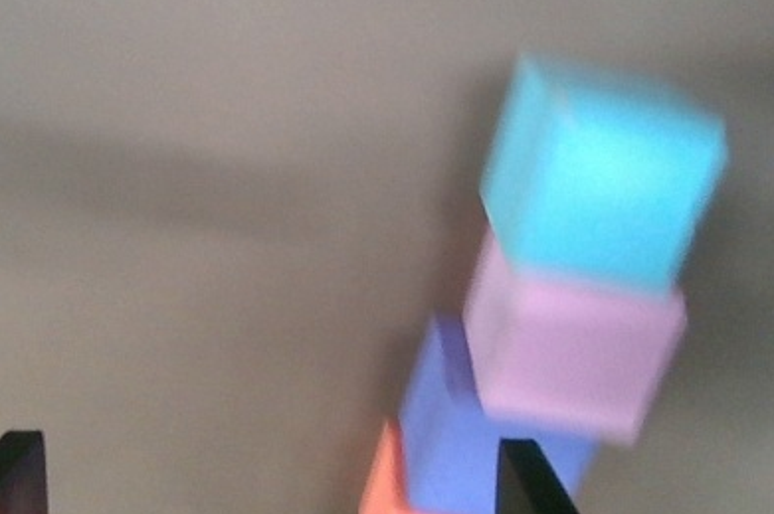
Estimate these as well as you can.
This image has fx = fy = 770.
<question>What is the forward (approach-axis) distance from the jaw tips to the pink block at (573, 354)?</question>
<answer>roughly 11.6 centimetres</answer>
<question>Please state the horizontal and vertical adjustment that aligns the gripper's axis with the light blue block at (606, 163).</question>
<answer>10.5 centimetres to the right; 6.2 centimetres up</answer>
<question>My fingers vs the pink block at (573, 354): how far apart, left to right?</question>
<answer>10.2 centimetres to the right</answer>
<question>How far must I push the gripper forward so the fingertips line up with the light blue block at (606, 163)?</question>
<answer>roughly 9.6 centimetres</answer>
